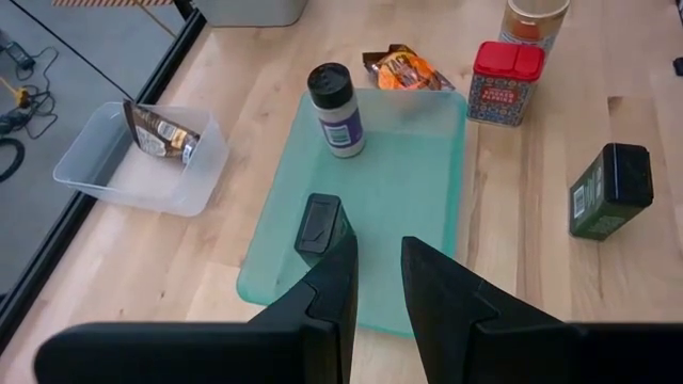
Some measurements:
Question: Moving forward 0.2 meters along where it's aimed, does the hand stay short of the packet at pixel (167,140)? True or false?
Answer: True

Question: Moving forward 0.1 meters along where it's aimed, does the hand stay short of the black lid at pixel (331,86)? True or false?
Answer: True

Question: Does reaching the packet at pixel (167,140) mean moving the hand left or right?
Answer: left

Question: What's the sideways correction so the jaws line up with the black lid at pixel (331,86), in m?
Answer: left by 0.024

